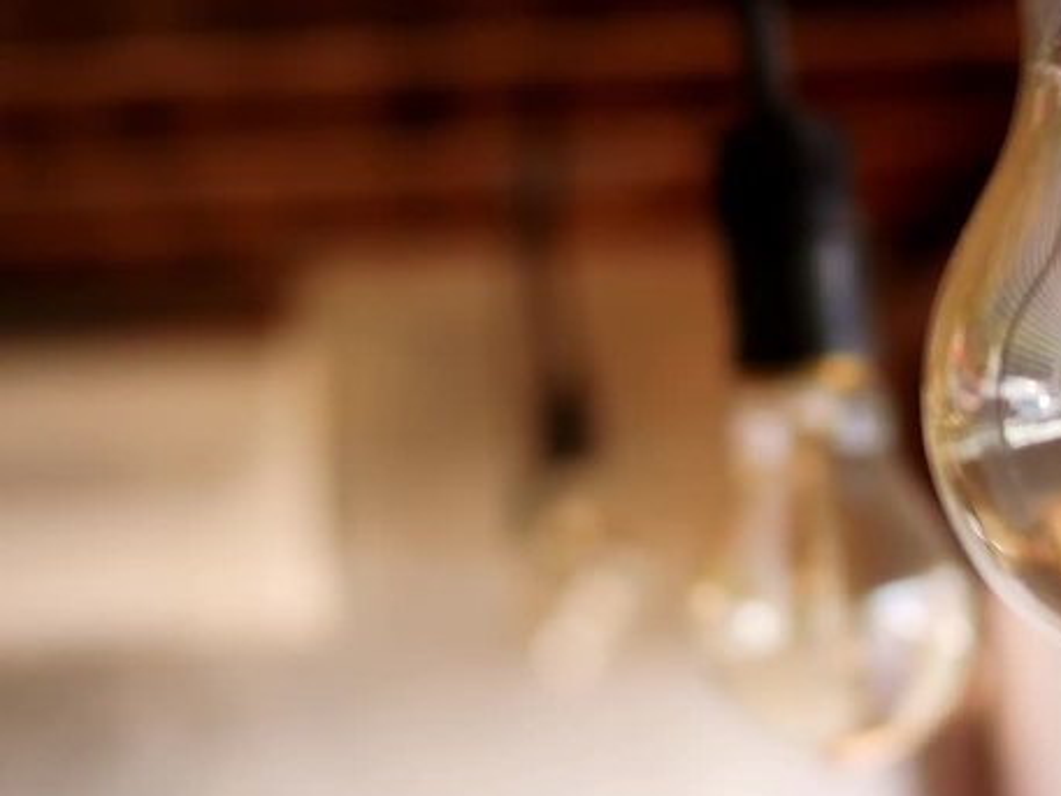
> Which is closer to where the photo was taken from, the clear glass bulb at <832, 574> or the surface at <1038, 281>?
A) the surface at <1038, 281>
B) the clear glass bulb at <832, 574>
A) the surface at <1038, 281>
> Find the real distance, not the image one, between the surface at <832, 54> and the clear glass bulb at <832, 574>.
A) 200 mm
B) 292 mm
B) 292 mm
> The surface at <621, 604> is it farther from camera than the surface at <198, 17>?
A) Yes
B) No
A) Yes
